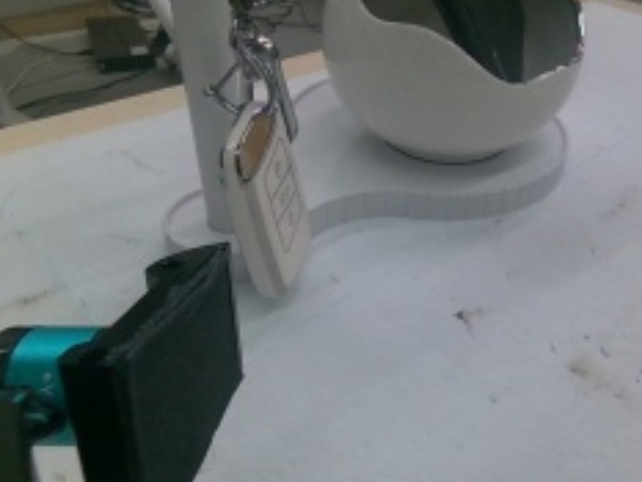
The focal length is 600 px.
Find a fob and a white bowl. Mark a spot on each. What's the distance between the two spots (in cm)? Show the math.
Fob: at (263, 183), depth ≈ 20.9 cm
White bowl: at (447, 114), depth ≈ 27.8 cm
Offset in the image plane ≈ 8.1 cm
Depth offset = 27.8 − 20.9 = 6.9 cm
Straight-line distance = √(offset in the image plane² + depth offset²) = √(8.1² + 6.9²) = 10.6 cm
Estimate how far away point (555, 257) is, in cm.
28.8
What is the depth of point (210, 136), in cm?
23.8
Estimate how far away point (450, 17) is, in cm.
25.7
